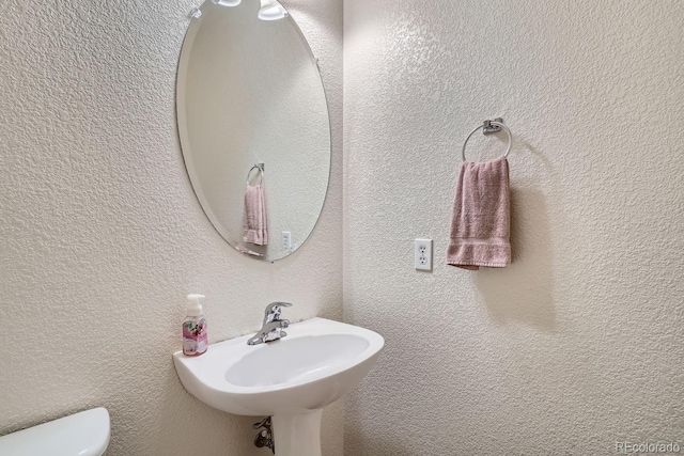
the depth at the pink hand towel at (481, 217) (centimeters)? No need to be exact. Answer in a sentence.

From the viewpoint of this photo, the pink hand towel at (481, 217) is 139 centimeters away.

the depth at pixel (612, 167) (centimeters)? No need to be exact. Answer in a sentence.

From the viewpoint of this photo, pixel (612, 167) is 123 centimeters away.

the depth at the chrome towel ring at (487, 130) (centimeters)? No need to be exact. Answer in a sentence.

From the viewpoint of this photo, the chrome towel ring at (487, 130) is 144 centimeters away.

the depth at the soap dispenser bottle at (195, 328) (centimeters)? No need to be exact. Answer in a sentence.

From the viewpoint of this photo, the soap dispenser bottle at (195, 328) is 132 centimeters away.

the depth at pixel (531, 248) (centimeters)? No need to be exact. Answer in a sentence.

From the viewpoint of this photo, pixel (531, 248) is 137 centimeters away.

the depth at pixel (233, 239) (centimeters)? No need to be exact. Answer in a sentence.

From the viewpoint of this photo, pixel (233, 239) is 151 centimeters away.

